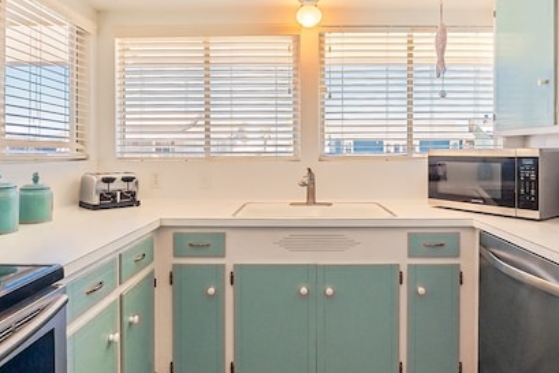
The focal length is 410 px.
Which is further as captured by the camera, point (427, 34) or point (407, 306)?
point (427, 34)

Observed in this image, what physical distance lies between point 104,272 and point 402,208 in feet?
4.90

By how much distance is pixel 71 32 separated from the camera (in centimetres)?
240

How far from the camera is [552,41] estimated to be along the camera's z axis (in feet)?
5.69

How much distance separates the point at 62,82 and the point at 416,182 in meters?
2.17

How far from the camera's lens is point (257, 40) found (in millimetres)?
2579

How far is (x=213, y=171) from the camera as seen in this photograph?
263 centimetres

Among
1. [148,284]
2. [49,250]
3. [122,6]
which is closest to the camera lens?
[49,250]

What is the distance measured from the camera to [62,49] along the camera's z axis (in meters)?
2.30

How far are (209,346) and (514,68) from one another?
2.06 metres

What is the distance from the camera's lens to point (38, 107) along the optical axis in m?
2.10

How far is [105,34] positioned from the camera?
259 cm

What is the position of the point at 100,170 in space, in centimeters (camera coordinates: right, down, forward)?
(-112, -11, 265)

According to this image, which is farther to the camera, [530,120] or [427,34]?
[427,34]

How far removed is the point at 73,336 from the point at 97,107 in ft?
5.61

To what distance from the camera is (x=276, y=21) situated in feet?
8.34

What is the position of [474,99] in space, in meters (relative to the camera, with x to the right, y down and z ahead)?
(1.25, -0.56, 2.55)

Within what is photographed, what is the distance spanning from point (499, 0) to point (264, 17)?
1351 millimetres

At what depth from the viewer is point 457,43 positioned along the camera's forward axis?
2510 mm

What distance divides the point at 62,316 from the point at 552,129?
201 cm

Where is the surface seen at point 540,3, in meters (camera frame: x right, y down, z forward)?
(1.20, -0.84, 1.79)

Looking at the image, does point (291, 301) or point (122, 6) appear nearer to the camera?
point (291, 301)

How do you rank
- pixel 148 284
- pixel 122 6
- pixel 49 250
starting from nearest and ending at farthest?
1. pixel 49 250
2. pixel 148 284
3. pixel 122 6
